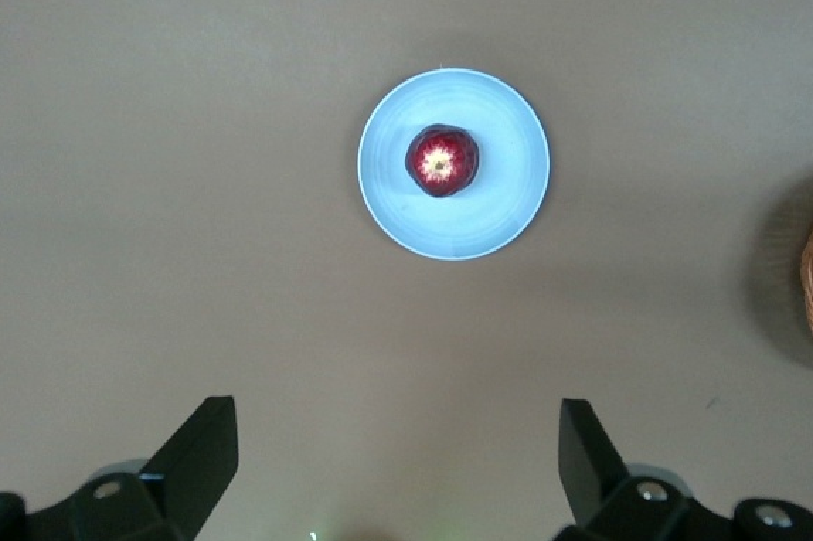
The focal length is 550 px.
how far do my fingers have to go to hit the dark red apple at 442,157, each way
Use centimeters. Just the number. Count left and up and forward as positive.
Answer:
-1.9, 9.3, 35.4
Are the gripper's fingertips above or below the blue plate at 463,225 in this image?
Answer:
below
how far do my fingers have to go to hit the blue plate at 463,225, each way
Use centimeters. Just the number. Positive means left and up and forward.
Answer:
-4.4, 2.2, 43.5
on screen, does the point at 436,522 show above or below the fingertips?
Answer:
below
